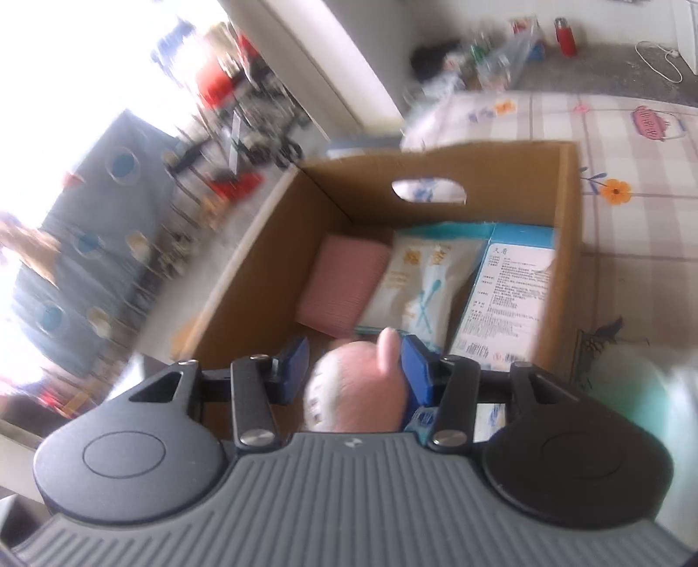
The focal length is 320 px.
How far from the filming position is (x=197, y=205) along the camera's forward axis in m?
2.470

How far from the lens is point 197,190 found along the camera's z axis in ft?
7.996

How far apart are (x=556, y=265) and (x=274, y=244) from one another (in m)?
0.292

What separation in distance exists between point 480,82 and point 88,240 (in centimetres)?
270.5

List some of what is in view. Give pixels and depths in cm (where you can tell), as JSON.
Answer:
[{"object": "plush", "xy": [358, 393]}, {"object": "blue-edged white pack", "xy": [511, 297], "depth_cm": 27.1}, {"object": "white packet", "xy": [419, 284]}]

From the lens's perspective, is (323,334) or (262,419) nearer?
(262,419)

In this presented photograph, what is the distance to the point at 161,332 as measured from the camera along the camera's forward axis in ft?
6.593

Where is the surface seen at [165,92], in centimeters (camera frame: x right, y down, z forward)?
(-164.3, -153.6, 217.6)

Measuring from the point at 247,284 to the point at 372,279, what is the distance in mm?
138

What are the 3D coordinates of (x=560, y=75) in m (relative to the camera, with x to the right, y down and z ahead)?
(0.975, -0.920, 1.109)

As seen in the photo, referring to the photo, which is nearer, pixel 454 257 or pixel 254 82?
pixel 454 257

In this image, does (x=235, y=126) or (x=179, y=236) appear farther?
(x=179, y=236)

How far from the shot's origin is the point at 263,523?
0.119 ft

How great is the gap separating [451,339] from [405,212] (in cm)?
16.4

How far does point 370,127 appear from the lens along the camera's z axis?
181.7cm

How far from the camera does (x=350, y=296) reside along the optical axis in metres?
0.364

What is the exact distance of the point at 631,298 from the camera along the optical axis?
0.733ft

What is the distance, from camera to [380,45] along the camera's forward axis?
1396 mm
